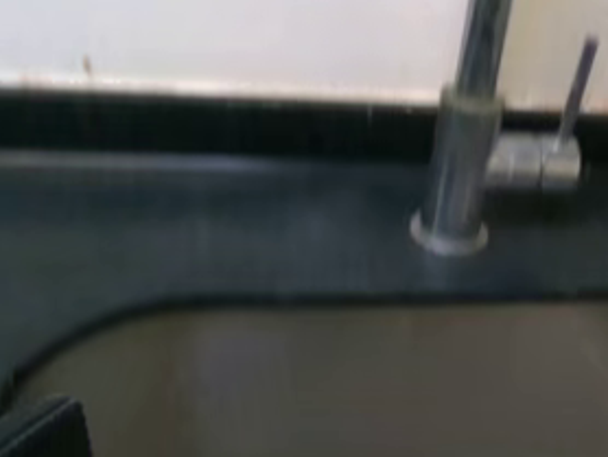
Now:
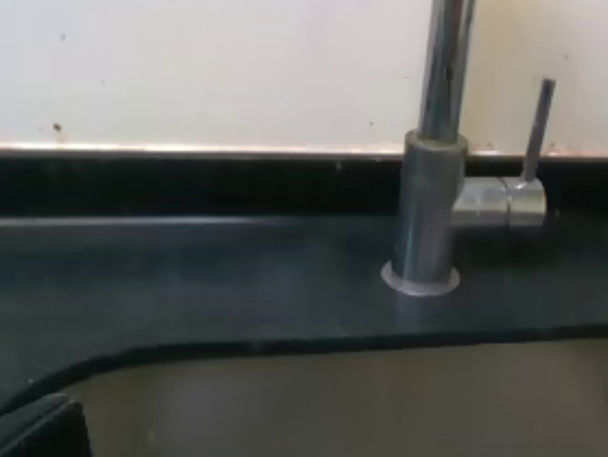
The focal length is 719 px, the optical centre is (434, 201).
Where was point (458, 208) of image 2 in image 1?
[491, 169]
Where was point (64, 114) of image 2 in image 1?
[93, 51]
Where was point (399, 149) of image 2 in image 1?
[432, 101]
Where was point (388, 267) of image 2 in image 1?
[417, 222]
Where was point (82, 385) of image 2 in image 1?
[112, 332]
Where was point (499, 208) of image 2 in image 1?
[532, 171]
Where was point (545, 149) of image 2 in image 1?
[583, 108]
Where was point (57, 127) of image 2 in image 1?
[87, 64]
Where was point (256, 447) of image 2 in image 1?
[282, 392]
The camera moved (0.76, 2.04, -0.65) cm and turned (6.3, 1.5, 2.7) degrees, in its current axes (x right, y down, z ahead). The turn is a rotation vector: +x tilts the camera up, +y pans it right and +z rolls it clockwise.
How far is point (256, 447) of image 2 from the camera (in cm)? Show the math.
Match in image 1: (282, 392)
Lens distortion: small
Corrected for the turn = (282, 392) rotated by (-6.3, -1.5, -2.7) degrees = (268, 489)
Parallax in y = 489 - 447 = 42 px
Pixels from centre = 489 - 201 = 288 px
Depth = (focal length * move down - pixels from centre * move ahead) / parallax = (719 * 2.04 - 288 * (-0.65)) / 42 = (1466.76 - (-187.2)) / 42 = 1653.96 / 42 = 39.4 cm
